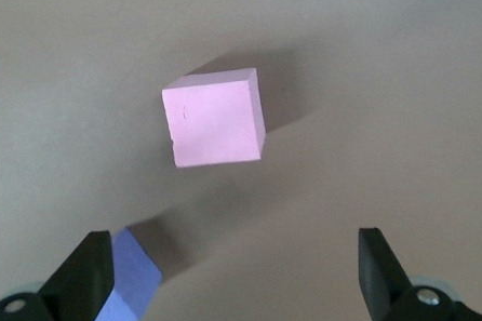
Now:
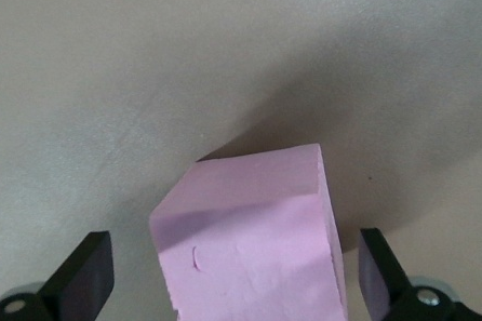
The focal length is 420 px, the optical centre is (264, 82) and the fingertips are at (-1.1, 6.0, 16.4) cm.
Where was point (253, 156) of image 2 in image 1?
[217, 72]
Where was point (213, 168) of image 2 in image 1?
[195, 77]
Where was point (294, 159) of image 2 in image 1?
[239, 74]
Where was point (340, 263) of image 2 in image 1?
[261, 121]
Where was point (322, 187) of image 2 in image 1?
[251, 80]
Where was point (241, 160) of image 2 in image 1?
[211, 75]
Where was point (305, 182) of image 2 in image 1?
[243, 77]
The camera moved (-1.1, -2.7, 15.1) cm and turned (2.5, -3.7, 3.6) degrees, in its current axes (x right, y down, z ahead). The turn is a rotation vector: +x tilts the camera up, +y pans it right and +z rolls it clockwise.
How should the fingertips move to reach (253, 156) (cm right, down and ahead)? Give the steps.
Same point in image 1: (217, 72)
Lens distortion: small
Corrected for the turn = (217, 72) rotated by (-2.5, 3.7, -3.6) degrees = (244, 92)
Shift in y = 92 − 156 = -64 px
Pixels from centre = 92 − 82 = 10 px
Depth = (focal length × move down − pixels from centre × move ahead) / shift = (420 × (-2.7) − 10 × 15.1) / (-64) = (-1134 − 151) / (-64) = -1285 / (-64) = 20.1 cm
Right of the camera = (x − centre x) × depth / focal length = (253 − 264) × 20.1 / 420 = -0.5 cm
Down from the camera = (y − centre y) × depth / focal length = (156 − 82) × 20.1 / 420 = 3.5 cm
Offset = (right, down, depth) − fingertips = (-0.5, 3.5, 20.1) − (-1.1, 6.0, 16.4) = (0.6, -2.5, 3.7) cm
Between the fingers? no
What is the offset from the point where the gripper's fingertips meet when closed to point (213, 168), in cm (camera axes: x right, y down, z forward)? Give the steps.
Same point in image 1: (195, 77)
Lens distortion: small
Corrected for the turn = (195, 77) rotated by (-2.5, 3.7, -3.6) degrees = (223, 99)
Shift in y = 99 − 168 = -69 px
Pixels from centre = 99 − 82 = 17 px
Depth = (focal length × move down − pixels from centre × move ahead) / shift = (420 × (-2.7) − 17 × 15.1) / (-69) = (-1134 − 256.7) / (-69) = -1390.7 / (-69) = 20.2 cm
Right of the camera = (x − centre x) × depth / focal length = (213 − 264) × 20.2 / 420 = -2.5 cm
Down from the camera = (y − centre y) × depth / focal length = (168 − 82) × 20.2 / 420 = 4.1 cm
Offset = (right, down, depth) − fingertips = (-2.5, 4.1, 20.2) − (-1.1, 6.0, 16.4) = (-1.4, -1.9, 3.8) cm
Between the fingers? no
